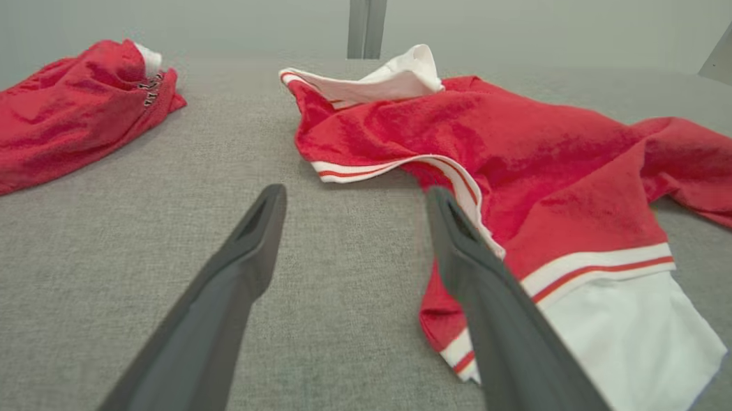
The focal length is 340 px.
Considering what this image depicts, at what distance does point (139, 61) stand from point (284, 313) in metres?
0.21

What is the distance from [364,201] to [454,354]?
10.4cm

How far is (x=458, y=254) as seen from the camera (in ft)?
0.27

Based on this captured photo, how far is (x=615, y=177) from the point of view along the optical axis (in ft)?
0.70

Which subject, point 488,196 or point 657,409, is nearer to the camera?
point 657,409

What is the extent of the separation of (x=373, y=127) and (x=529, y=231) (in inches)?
4.71

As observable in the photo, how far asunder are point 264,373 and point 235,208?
100mm

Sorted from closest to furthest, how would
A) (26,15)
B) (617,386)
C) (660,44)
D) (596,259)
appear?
1. (617,386)
2. (596,259)
3. (26,15)
4. (660,44)

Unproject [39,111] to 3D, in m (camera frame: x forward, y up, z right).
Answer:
(0.202, 0.061, -0.216)

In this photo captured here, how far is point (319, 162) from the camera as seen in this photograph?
22.4 centimetres

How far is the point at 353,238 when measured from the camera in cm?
20.5

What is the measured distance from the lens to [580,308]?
0.599 feet

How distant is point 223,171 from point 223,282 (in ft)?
0.59

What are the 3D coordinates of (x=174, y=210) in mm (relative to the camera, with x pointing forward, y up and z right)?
(206, -3, -120)

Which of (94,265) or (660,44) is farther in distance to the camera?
(660,44)

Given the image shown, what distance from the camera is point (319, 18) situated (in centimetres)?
66.6

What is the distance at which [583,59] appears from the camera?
0.85 m

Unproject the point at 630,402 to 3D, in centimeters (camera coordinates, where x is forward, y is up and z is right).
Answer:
(16.3, -9.0, 12.0)

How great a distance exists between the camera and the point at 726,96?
0.47 metres

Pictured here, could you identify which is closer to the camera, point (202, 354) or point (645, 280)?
point (202, 354)

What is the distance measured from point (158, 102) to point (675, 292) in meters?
0.37

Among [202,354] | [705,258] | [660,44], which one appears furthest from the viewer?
[660,44]

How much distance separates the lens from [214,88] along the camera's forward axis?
1.056 feet
